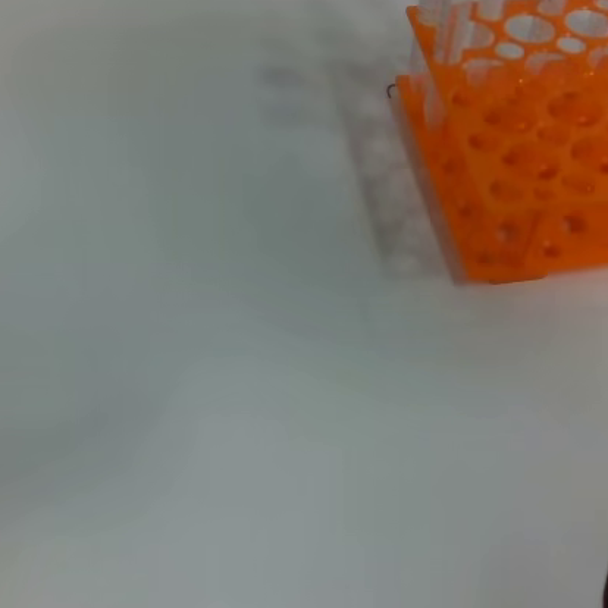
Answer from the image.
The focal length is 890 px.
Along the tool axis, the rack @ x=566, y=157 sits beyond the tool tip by 335 mm.
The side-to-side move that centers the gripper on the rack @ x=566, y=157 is 152 mm to the right.
